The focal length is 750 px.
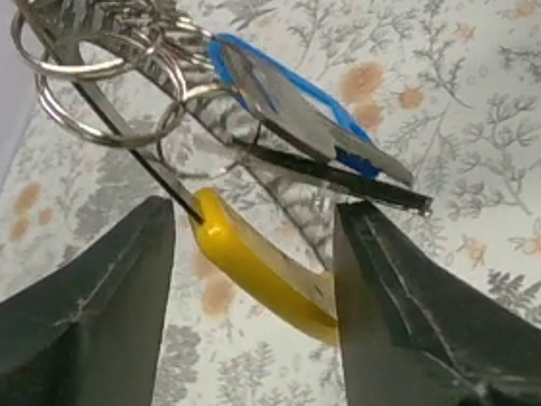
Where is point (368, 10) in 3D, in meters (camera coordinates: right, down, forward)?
(0.086, -0.169, 0.649)

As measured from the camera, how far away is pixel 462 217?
1.602 ft

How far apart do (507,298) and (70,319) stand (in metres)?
0.40

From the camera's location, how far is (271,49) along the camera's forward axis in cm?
70.1

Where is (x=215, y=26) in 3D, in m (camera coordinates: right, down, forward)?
(-0.058, -0.186, 0.776)

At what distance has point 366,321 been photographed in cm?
10.5

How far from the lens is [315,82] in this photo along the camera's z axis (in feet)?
2.10

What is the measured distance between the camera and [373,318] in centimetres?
9.7

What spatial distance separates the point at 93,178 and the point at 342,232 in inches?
25.81

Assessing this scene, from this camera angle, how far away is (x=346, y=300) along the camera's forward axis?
0.13 metres

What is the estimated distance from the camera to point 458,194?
0.50 m

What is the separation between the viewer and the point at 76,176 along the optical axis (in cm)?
77.8

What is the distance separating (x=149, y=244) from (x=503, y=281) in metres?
0.37

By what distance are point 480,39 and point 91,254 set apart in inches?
19.65

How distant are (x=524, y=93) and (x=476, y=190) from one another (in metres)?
0.08

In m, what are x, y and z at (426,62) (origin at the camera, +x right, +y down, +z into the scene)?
(0.121, -0.109, 0.576)

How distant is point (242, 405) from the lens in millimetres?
513

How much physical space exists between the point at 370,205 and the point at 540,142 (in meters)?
0.38
